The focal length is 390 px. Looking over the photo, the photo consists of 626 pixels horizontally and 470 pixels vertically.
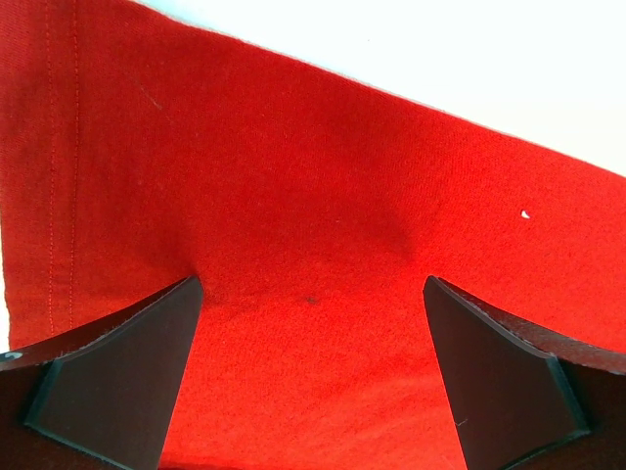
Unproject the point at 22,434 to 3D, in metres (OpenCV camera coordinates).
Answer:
(-0.047, 0.031, 0.061)

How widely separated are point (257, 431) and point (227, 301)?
0.083 m

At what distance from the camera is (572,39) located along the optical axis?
130 mm

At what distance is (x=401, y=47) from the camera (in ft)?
0.403

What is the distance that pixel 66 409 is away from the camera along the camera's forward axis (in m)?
0.070

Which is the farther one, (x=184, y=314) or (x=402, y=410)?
(x=402, y=410)

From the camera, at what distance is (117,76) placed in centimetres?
11.4

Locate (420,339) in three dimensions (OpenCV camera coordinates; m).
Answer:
(0.049, 0.046, 0.180)

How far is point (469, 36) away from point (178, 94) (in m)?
0.096

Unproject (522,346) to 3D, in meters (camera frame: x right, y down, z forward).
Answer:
(0.044, 0.022, 0.081)

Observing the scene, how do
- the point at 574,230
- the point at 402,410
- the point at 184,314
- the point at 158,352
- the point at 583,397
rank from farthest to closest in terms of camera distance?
the point at 402,410 > the point at 574,230 > the point at 184,314 > the point at 158,352 > the point at 583,397

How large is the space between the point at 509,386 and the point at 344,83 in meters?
0.099

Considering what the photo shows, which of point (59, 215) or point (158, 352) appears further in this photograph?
point (59, 215)

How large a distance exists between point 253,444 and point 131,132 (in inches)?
6.43

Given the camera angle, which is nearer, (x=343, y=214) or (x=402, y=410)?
(x=343, y=214)

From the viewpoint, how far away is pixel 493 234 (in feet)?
0.526

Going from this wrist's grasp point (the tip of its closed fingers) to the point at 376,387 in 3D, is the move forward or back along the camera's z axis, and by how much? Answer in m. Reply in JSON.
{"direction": "forward", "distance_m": 0.042}

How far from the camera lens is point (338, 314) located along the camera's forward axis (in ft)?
0.548

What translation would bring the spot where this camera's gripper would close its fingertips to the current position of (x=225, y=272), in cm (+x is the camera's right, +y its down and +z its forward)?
(-3.3, -0.5, 0.0)

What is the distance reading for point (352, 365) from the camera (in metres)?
0.182

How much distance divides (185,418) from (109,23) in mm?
166

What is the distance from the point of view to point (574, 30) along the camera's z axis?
5.08 inches

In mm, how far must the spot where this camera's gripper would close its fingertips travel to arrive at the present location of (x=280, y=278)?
13

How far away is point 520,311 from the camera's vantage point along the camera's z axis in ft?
0.597

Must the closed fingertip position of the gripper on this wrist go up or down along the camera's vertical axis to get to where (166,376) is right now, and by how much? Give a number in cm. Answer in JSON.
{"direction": "down", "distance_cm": 2.4}

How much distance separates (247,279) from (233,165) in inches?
1.81

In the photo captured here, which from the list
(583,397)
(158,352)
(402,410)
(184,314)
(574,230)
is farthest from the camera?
(402,410)
